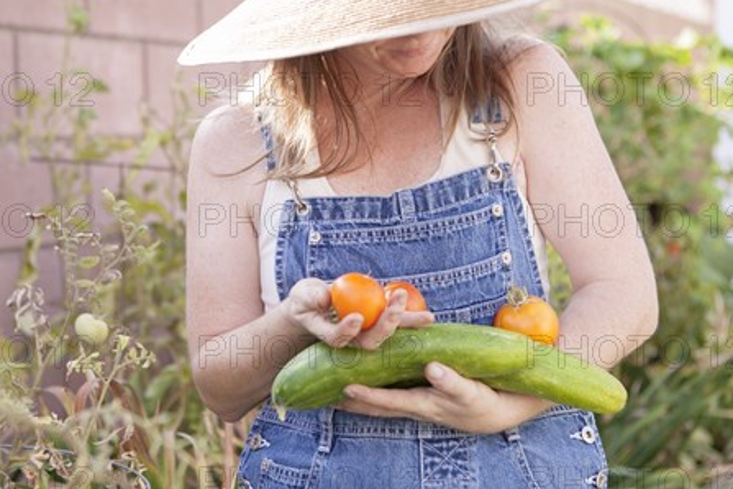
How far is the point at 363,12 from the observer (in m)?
1.92

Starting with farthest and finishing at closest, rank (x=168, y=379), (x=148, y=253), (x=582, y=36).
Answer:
1. (x=582, y=36)
2. (x=168, y=379)
3. (x=148, y=253)

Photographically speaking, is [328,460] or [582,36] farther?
[582,36]

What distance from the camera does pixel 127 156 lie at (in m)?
3.83

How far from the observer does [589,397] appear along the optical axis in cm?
199

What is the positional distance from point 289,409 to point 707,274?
3.38 meters

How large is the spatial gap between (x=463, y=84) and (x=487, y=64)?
0.21ft

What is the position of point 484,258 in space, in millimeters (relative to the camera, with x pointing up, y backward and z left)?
(-24, -2118, -205)

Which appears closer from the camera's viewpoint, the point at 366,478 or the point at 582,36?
the point at 366,478

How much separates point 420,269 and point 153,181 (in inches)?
75.2

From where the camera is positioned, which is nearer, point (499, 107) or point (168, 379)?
point (499, 107)

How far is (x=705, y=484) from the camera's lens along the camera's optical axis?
177 inches

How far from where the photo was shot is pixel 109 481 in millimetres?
1893

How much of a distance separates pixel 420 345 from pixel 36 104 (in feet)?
6.22

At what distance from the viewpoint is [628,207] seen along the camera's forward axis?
2.14 meters

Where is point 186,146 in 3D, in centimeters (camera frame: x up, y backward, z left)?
(33, -414, 61)

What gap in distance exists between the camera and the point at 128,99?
3838 millimetres

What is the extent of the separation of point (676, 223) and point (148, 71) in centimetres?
278

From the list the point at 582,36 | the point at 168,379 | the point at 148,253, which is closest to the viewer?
the point at 148,253

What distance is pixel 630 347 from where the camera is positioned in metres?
2.13

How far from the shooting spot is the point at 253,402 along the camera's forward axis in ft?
7.29

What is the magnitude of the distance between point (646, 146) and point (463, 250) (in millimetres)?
3818

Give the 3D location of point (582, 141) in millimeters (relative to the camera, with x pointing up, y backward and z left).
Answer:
(179, -2139, -379)
